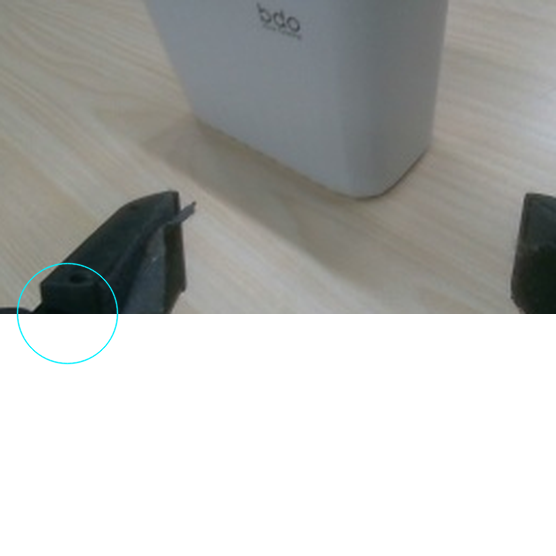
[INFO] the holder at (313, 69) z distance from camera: 18.2 cm
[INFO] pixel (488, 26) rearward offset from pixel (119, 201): 6.3 cm
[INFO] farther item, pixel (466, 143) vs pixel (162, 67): pixel (162, 67)
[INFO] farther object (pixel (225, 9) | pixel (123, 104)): pixel (123, 104)
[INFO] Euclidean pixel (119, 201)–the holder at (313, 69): 13.9 cm
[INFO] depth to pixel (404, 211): 22.2 cm
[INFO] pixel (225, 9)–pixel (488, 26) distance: 21.2 cm
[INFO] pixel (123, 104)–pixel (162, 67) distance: 4.3 cm
